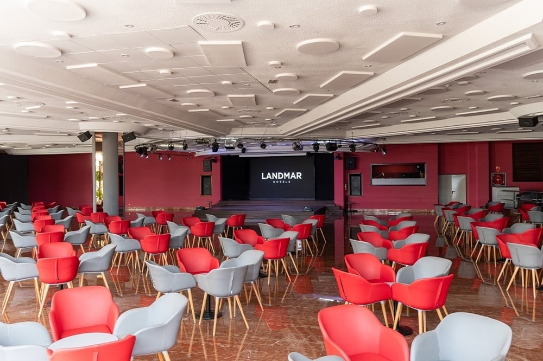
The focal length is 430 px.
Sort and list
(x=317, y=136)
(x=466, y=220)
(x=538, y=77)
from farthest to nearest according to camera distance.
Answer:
(x=317, y=136), (x=466, y=220), (x=538, y=77)

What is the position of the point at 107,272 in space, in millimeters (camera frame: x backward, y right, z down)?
(-8828, -3343, 1880)

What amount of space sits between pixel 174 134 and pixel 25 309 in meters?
11.5

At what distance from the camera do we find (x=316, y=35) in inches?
213

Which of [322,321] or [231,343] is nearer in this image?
[322,321]

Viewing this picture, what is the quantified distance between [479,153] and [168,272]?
18.4 metres

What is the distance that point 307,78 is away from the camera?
25.8 feet

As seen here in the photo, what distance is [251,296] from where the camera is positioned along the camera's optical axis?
7.02m

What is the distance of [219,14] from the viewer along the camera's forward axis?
4648mm

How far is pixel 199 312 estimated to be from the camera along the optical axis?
6250 millimetres

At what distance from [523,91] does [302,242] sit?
5983mm

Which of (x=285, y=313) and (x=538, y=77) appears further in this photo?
(x=538, y=77)

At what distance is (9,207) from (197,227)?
10.2 meters

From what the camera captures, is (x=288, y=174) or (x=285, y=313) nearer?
(x=285, y=313)

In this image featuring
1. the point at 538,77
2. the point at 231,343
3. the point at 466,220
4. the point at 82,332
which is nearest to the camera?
the point at 82,332

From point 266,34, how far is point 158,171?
20.3 m

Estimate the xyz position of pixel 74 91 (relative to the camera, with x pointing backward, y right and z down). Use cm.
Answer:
(-759, -347, -156)

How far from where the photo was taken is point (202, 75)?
748 cm

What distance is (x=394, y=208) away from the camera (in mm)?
21656

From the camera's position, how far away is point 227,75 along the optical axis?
7.47m

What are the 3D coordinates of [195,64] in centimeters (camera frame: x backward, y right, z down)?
(-671, -118, -181)

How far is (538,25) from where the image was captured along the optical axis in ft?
14.6

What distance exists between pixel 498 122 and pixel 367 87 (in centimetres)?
678
